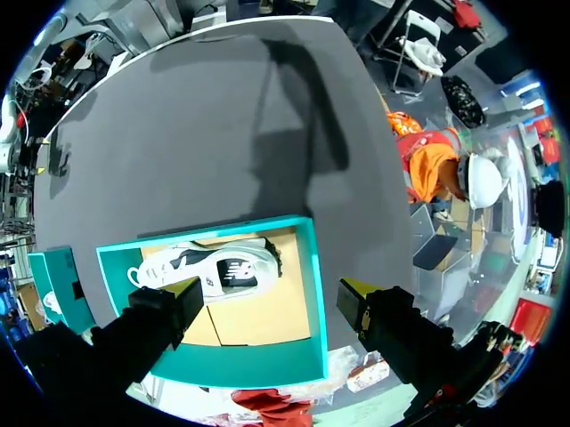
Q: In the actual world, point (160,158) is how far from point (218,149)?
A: 144 mm.
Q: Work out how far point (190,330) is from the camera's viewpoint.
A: 351 mm.
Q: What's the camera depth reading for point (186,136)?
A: 359 mm.
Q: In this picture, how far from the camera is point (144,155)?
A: 356 mm.
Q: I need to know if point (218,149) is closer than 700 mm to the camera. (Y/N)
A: Y.
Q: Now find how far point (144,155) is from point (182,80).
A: 219 mm.
